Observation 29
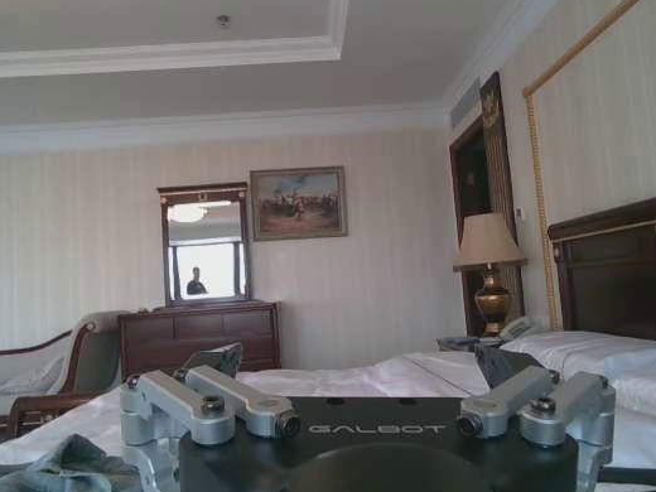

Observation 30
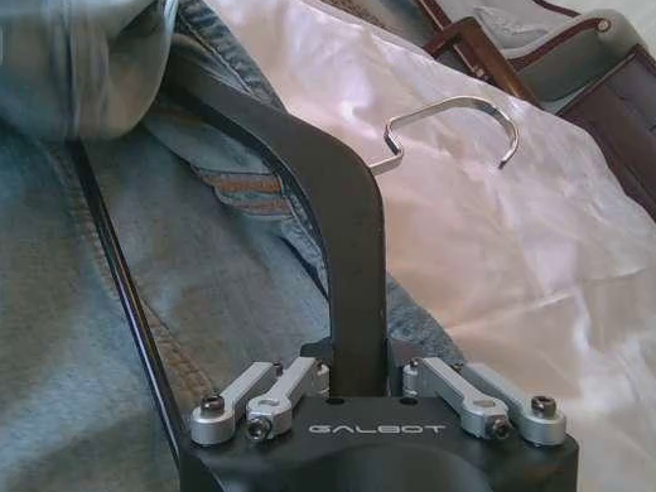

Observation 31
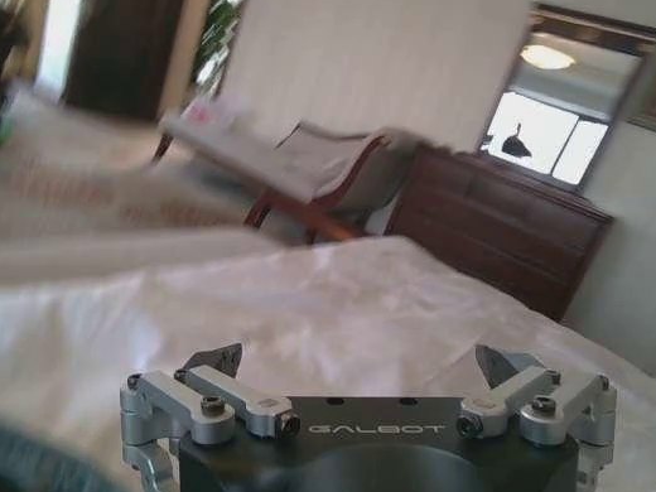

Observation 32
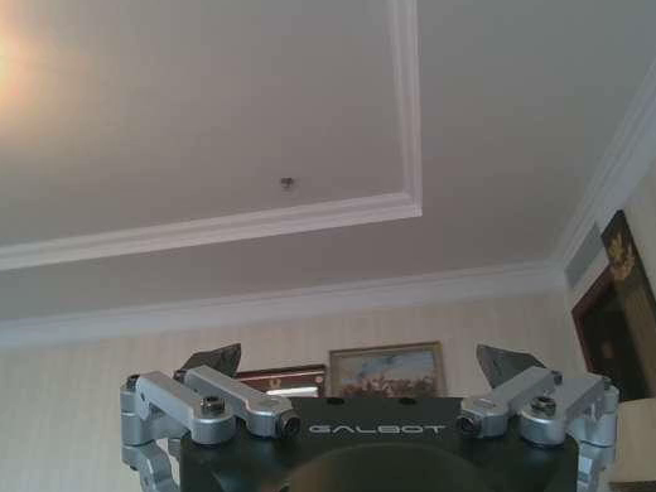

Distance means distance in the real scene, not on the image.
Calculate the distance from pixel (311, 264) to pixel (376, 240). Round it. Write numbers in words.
two feet

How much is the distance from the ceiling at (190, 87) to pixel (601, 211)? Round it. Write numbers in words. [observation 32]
seven feet

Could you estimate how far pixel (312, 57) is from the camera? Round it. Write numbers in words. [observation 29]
eleven feet

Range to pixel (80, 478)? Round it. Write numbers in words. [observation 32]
twelve feet

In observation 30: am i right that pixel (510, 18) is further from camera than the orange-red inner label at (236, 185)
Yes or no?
yes

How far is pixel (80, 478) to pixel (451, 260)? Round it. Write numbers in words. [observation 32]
ten feet

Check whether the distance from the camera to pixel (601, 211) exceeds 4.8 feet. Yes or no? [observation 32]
yes

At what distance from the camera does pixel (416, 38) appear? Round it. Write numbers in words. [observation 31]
eleven feet

